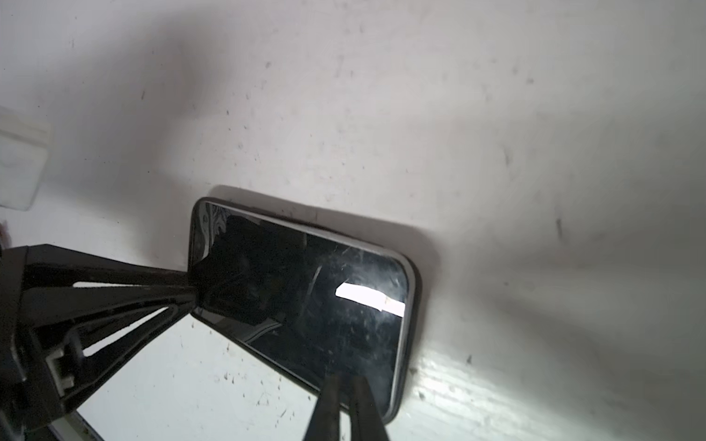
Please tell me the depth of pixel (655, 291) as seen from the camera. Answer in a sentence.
From where the picture was taken, pixel (655, 291) is about 10.2 cm away.
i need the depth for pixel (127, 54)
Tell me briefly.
The range from the camera to pixel (127, 54) is 25.7 cm.
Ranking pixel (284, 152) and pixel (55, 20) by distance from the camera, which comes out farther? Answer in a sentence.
Of the pair pixel (284, 152) and pixel (55, 20), the one farther out is pixel (55, 20).
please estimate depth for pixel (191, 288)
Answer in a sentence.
The estimated depth of pixel (191, 288) from the camera is 19.3 cm.
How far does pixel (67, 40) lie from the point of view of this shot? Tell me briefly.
The picture puts pixel (67, 40) at a depth of 31.6 cm.
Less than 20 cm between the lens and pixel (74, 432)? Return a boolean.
false
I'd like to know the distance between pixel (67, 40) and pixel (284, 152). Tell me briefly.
From pixel (67, 40) to pixel (284, 152) it is 32.9 cm.
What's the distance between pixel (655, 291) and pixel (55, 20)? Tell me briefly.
Straight-line distance, pixel (655, 291) to pixel (55, 20): 53.3 cm.
